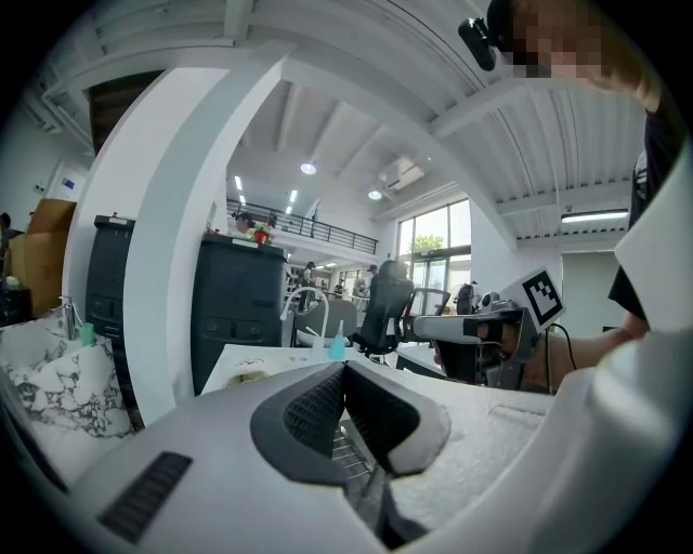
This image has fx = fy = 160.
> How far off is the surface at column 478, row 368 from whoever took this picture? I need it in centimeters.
16.4
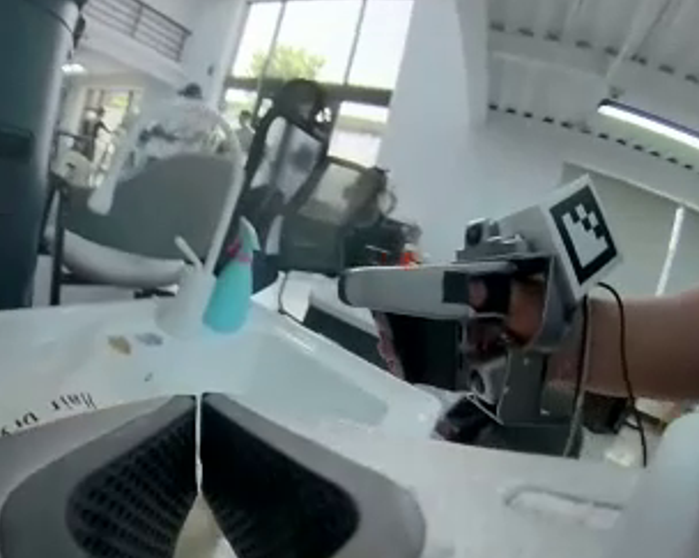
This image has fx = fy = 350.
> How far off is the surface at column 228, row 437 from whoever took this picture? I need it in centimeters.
9.4
